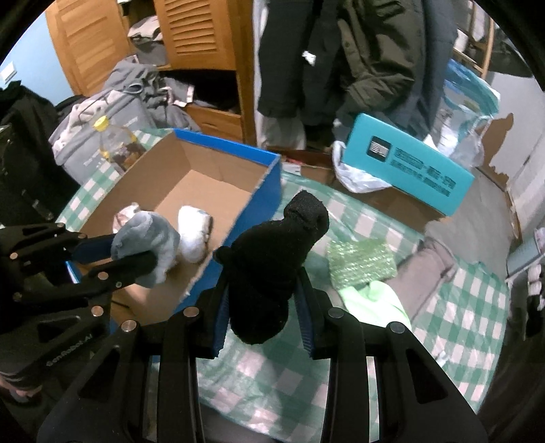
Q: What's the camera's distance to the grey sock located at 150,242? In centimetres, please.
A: 12.9 centimetres.
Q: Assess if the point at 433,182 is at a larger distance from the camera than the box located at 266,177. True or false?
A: True.
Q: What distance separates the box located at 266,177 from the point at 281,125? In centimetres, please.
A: 57.1 centimetres.
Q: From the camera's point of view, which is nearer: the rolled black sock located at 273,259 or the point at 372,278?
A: The rolled black sock located at 273,259.
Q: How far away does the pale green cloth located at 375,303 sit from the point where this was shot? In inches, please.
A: 9.3 inches.
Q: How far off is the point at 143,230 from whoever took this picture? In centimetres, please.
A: 12.1 centimetres.
